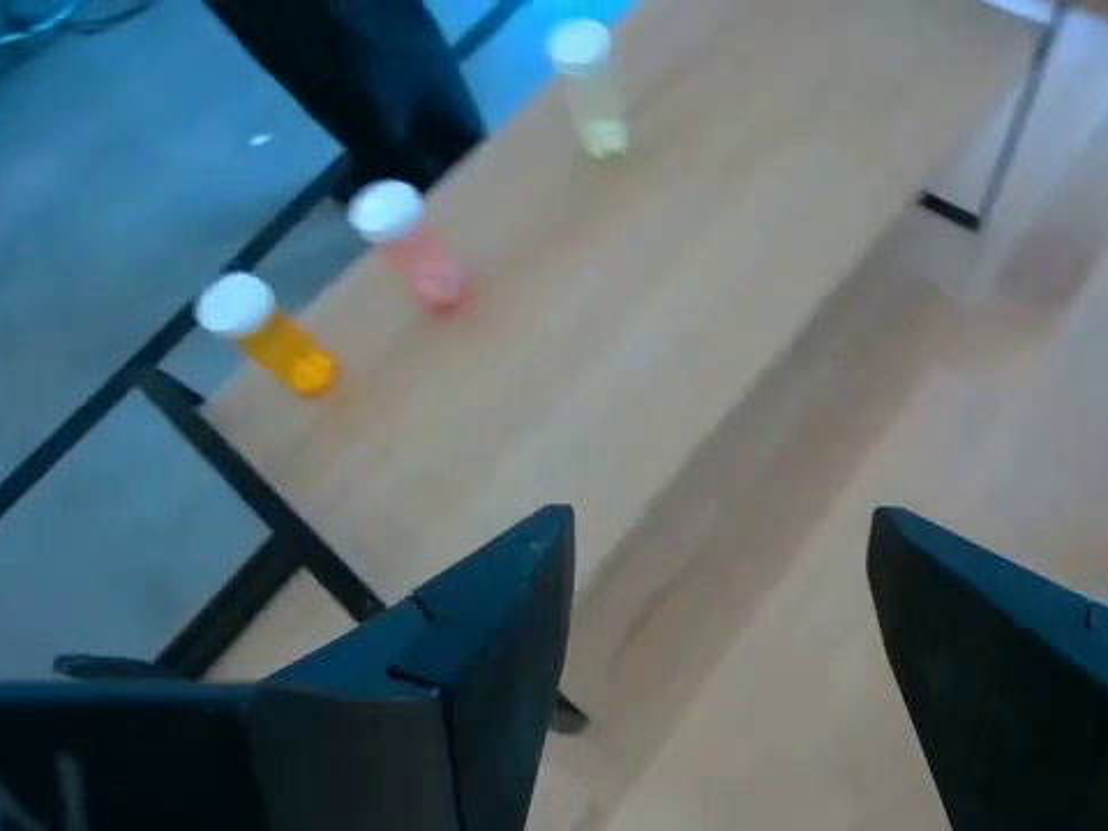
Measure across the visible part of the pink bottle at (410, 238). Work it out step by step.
Real size ≈ 6.5 cm
Edge pixels: (366, 188), (464, 299)
Size in the image = √((464 − 366)² + (299 − 188)²) = 148 px
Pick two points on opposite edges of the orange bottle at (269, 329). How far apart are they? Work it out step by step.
Real size ≈ 6.4 cm
Edge pixels: (209, 287), (336, 376)
Size in the image = √((336 − 209)² + (376 − 287)²) = 155 px
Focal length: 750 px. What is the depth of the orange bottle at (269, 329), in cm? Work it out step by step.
Distance from the camera = focal length × real size / size in the image = 750 × 6.4 / 155 = 31.0 cm
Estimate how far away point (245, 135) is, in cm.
186.8
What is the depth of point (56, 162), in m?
1.96
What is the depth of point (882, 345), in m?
0.47
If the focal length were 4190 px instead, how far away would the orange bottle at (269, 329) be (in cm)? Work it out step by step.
Distance from the camera = focal length × real size / size in the image = 4190 × 6.4 / 155 = 173.0 cm
